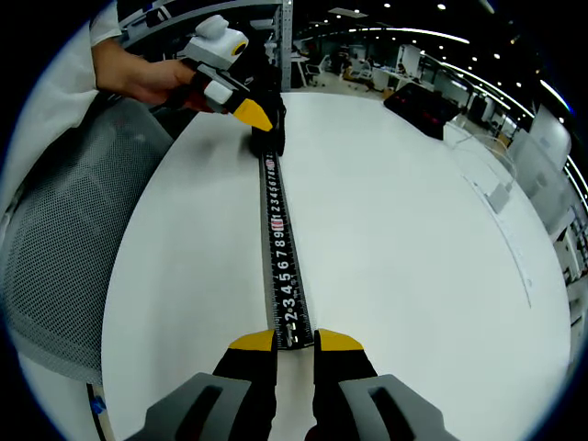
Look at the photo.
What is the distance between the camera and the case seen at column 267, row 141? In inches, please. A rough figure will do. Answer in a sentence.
The depth is 10 inches.
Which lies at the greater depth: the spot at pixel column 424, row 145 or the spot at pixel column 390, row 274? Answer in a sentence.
The spot at pixel column 424, row 145 is deeper.
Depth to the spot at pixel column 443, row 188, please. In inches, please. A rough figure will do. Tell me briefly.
About 9 inches.
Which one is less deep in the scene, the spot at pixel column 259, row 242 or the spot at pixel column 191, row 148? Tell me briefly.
The spot at pixel column 259, row 242, I think.
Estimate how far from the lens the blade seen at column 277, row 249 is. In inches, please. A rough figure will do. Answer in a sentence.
I'd estimate 6 inches.
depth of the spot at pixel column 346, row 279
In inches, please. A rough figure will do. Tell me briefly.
Maybe 6 inches.
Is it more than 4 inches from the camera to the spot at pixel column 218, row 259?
Yes.
